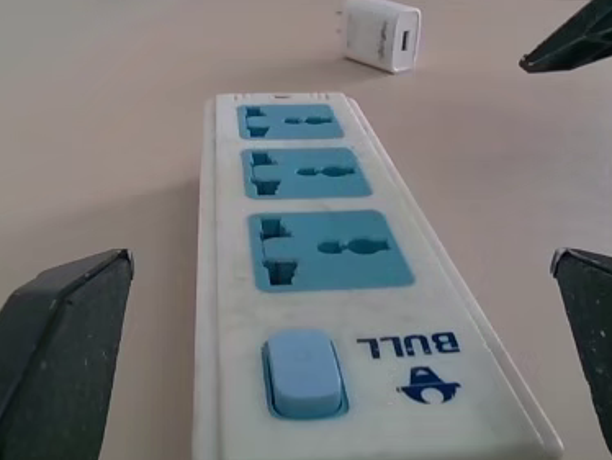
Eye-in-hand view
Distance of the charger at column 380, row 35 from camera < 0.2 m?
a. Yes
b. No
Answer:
b. No
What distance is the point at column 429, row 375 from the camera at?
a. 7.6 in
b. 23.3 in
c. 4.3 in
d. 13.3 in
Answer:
c. 4.3 in
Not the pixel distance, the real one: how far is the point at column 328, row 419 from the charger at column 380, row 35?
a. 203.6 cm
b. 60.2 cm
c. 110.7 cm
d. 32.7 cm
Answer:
d. 32.7 cm
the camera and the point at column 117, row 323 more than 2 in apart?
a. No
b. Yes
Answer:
b. Yes
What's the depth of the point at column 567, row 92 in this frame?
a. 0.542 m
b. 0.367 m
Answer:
b. 0.367 m
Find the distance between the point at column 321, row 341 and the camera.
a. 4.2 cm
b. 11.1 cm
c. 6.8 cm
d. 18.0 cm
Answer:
b. 11.1 cm
